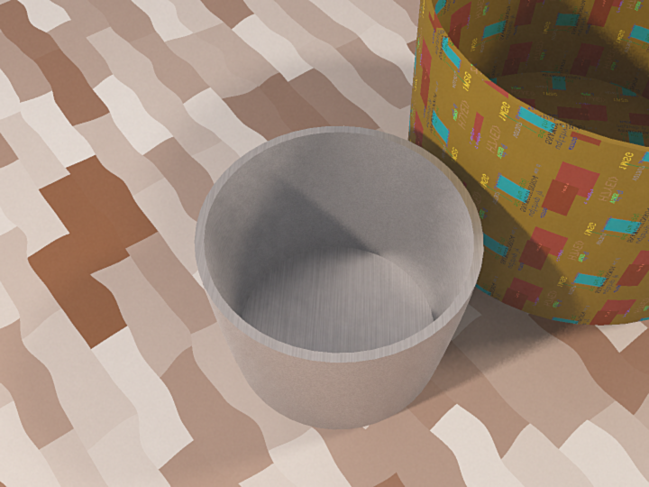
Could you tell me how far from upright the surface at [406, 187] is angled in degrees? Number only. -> 3
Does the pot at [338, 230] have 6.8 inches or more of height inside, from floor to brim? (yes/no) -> No.
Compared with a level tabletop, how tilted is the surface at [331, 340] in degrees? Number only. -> 0
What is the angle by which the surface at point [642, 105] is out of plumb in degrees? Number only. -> 90
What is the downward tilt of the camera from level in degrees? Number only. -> 55
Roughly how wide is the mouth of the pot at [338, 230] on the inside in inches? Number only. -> 5.5
